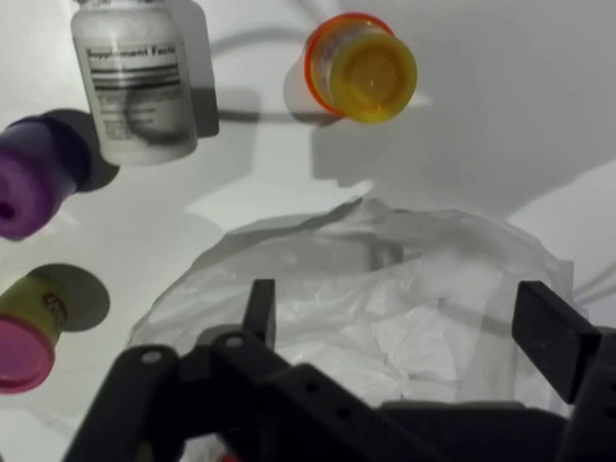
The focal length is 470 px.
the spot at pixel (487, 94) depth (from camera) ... 26.6 cm
